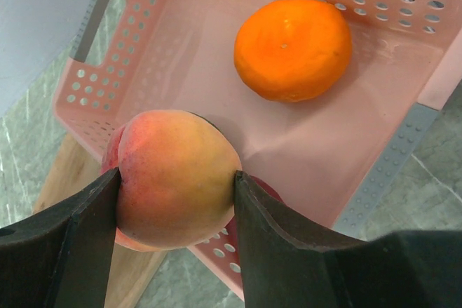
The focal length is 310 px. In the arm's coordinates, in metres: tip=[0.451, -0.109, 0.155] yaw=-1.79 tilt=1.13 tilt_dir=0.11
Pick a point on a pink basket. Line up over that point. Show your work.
Pink basket: at (167, 41)
Spot straight below the gripper: (177, 176)
Error right in the picture: about -0.117 m
Error up in the picture: about 0.159 m
Picture right, in the arm's axes = (cos(yaw), sin(yaw)) = (cos(-1.79), sin(-1.79)) = (-0.217, -0.976)
Picture up, in the arm's axes = (-sin(yaw), cos(yaw)) = (0.976, -0.217)
Move = error right * picture right + error up * picture up = -0.117 * (-0.217, -0.976) + 0.159 * (0.976, -0.217) = (0.181, 0.080) m
Goal = tip + move = (0.451, -0.109) + (0.181, 0.080) = (0.632, -0.029) m
Distance to move = sqrt(0.181^2 + 0.080^2) = 0.198 m
Already lined up (within 0.02 m)? 0.198 >= 0.02, so no
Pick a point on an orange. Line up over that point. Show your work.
Orange: at (293, 48)
Spot straight below the gripper: (177, 176)
Error right in the picture: about 0.036 m
Error up in the picture: about 0.091 m
Picture right, in the arm's axes = (cos(yaw), sin(yaw)) = (cos(-1.79), sin(-1.79)) = (-0.217, -0.976)
Picture up, in the arm's axes = (-sin(yaw), cos(yaw)) = (0.976, -0.217)
Move = error right * picture right + error up * picture up = 0.036 * (-0.217, -0.976) + 0.091 * (0.976, -0.217) = (0.081, -0.055) m
Goal = tip + move = (0.451, -0.109) + (0.081, -0.055) = (0.532, -0.164) m
Distance to move = sqrt(0.081^2 + (-0.055)^2) = 0.098 m
Already lined up (within 0.02 m)? 0.098 >= 0.02, so no
